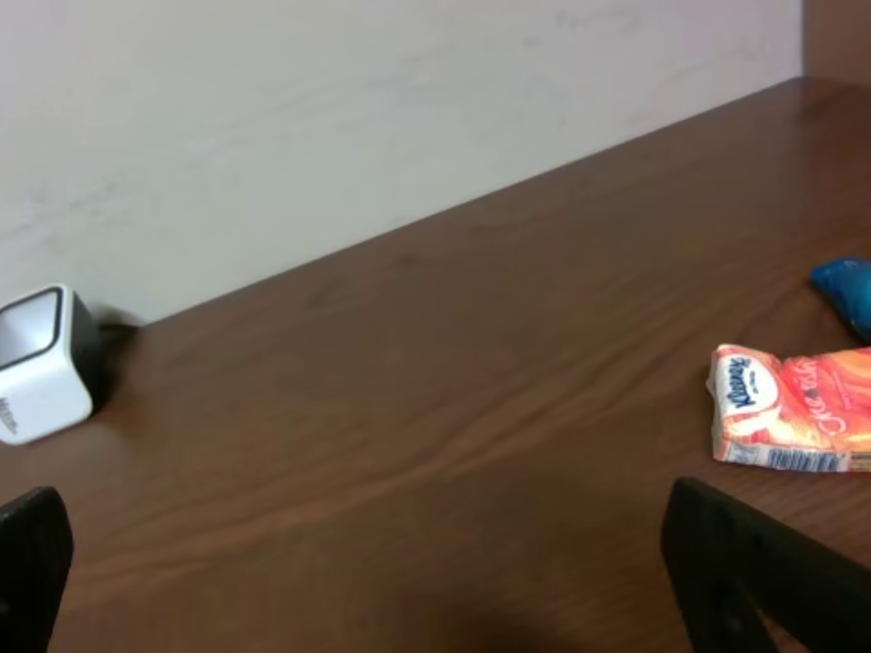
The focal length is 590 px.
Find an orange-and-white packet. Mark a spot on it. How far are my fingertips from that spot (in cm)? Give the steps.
Where the fingertips would meet: at (356, 540), depth ≈ 9.5 cm
Orange-and-white packet: at (817, 414), depth ≈ 24.8 cm
Forward = object depth - fingertip depth = 24.8 - 9.5 = 15.3 cm
Right of the fingertips ≈ 19.6 cm
Down from the fingertips ≈ 0.4 cm
Distance = √(forward² + right² + down²) = √(15.3² + 19.6² + 0.4²) = 24.9 cm
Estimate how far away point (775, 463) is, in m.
0.256
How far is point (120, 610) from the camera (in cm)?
31.8
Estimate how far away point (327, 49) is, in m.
0.528
